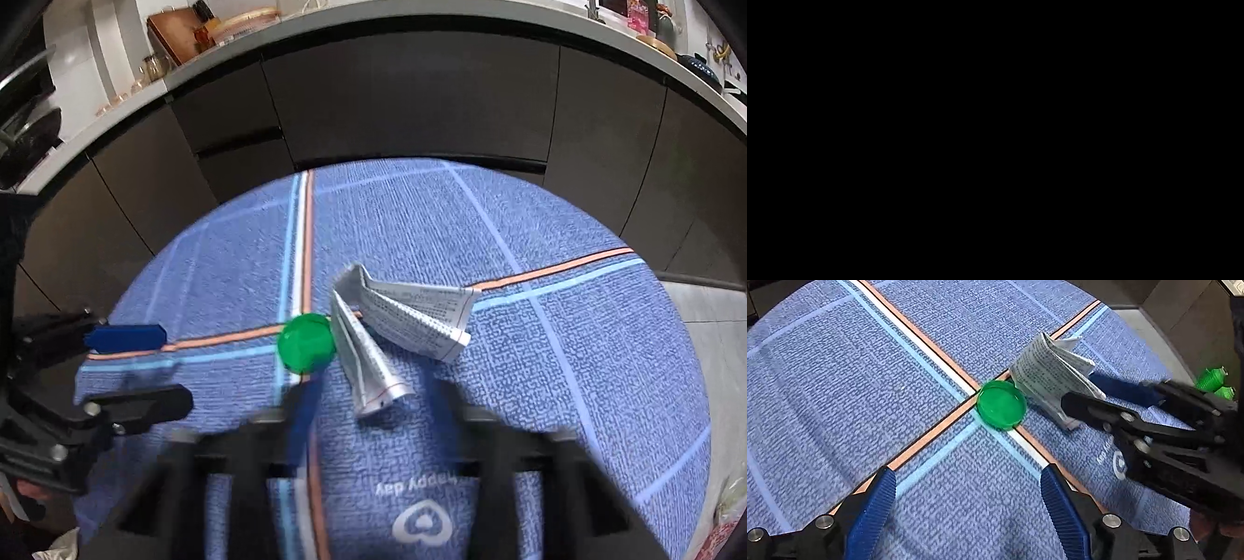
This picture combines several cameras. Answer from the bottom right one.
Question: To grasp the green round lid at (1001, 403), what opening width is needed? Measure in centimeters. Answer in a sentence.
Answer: From the image, the width of the green round lid at (1001, 403) is estimated at 4.0 centimeters.

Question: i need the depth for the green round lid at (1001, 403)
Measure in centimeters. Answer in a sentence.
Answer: The distance between the lens and the green round lid at (1001, 403) is 19.7 centimeters.

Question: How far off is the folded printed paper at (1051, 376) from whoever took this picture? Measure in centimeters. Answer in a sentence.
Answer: Along the camera's viewing axis, the folded printed paper at (1051, 376) is 17.9 centimeters out.

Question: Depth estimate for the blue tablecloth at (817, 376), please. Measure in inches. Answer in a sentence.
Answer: The blue tablecloth at (817, 376) has a depth from the camera of 6.7 inches.

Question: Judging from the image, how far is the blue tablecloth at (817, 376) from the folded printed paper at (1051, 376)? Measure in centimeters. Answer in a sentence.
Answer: distance from the blue tablecloth at (817, 376) to the folded printed paper at (1051, 376) is roughly 17.4 centimeters

